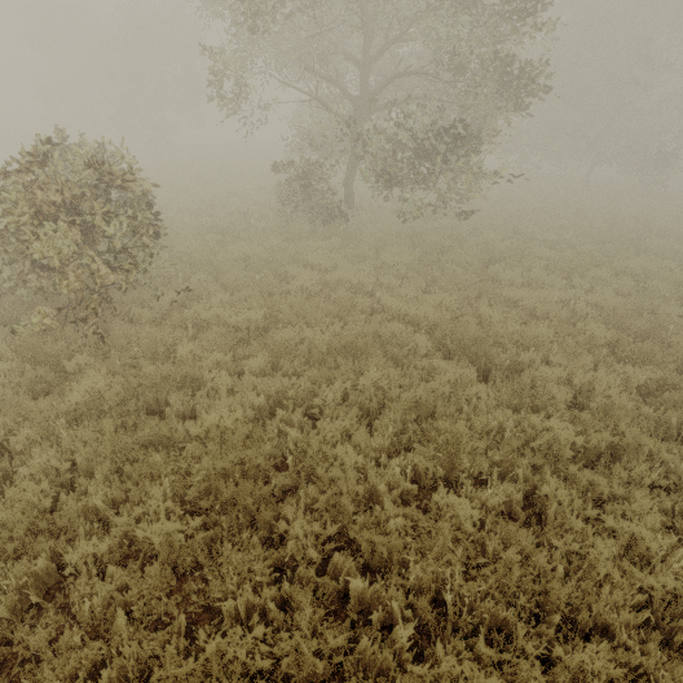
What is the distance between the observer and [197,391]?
19.6 ft

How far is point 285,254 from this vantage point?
1172cm

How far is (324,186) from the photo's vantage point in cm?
1345

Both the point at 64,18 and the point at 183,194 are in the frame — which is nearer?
the point at 183,194

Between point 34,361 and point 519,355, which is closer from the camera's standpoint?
point 34,361

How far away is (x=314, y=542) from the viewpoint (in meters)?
3.80

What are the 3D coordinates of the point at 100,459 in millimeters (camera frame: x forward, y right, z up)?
(4317, -2511, -1226)

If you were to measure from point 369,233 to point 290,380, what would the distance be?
9.80 meters

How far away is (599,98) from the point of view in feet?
84.1

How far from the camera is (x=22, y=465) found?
4.55 m

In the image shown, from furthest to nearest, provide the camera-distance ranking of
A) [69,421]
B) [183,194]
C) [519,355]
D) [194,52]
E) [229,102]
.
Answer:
[194,52], [183,194], [229,102], [519,355], [69,421]

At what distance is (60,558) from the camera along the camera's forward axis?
352 centimetres

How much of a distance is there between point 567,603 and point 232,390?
4.51 meters

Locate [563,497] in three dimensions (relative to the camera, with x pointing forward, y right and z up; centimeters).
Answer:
(398, 211, -148)

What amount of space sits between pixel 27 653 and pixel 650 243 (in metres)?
18.8

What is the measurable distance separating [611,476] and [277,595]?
12.3ft

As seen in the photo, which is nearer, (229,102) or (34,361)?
(34,361)

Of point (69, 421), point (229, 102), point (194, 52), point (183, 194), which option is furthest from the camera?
point (194, 52)

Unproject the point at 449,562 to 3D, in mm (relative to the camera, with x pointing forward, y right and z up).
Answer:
(3689, 951, -1941)

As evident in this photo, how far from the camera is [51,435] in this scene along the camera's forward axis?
16.2ft

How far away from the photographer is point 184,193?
18.5 m

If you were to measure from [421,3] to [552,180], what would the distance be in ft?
78.1

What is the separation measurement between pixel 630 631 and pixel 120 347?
701 cm
